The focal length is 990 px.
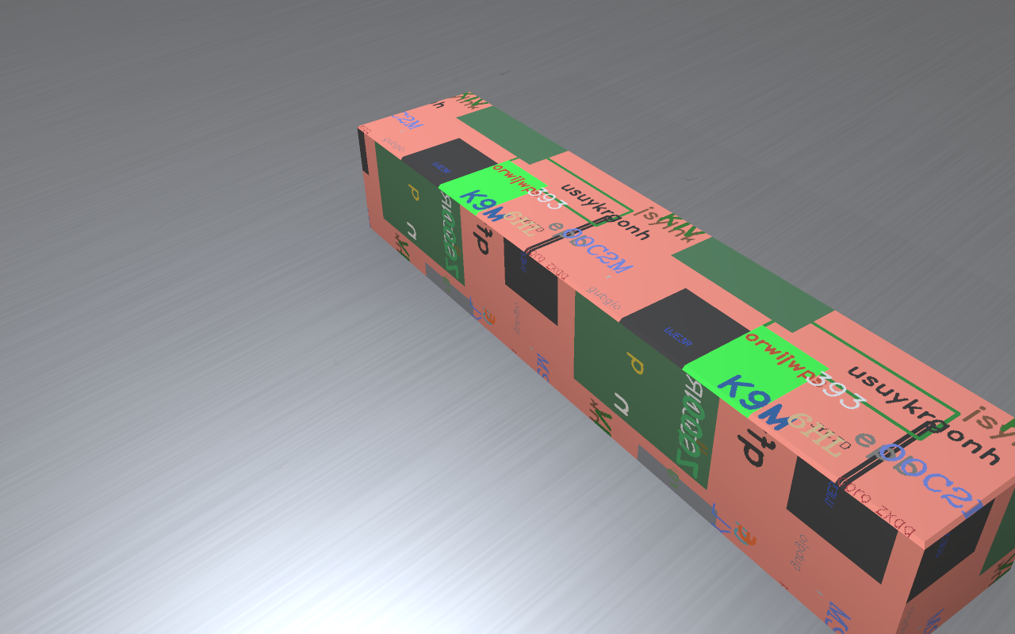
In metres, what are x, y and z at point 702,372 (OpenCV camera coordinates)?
(0.041, 0.012, 0.209)

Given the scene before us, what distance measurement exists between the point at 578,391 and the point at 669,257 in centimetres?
4.1

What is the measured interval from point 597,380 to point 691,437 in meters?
0.03

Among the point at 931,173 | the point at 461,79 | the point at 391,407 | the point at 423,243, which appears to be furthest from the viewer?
the point at 461,79

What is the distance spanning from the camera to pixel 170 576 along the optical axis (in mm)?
217

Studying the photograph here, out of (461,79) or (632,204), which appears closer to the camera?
(632,204)

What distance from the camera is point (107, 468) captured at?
0.24 metres

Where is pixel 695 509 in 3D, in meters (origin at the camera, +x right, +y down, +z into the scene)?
(0.043, 0.044, 0.227)

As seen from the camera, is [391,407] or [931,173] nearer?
[391,407]

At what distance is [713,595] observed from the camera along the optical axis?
0.21 meters

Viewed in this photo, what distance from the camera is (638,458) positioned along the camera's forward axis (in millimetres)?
240

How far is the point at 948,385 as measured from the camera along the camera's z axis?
204 mm

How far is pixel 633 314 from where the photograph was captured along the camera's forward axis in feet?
0.74

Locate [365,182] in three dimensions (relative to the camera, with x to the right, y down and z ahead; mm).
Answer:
(-46, -44, 320)

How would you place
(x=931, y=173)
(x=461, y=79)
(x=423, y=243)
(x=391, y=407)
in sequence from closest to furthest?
(x=391, y=407), (x=423, y=243), (x=931, y=173), (x=461, y=79)

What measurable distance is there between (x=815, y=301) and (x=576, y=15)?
0.30m

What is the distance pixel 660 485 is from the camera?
0.771 feet

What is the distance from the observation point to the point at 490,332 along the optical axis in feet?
0.93

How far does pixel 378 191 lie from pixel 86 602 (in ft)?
0.50

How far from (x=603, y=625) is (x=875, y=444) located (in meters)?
0.07

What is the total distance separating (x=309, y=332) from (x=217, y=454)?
0.05 metres

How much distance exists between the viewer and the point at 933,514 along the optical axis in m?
0.18
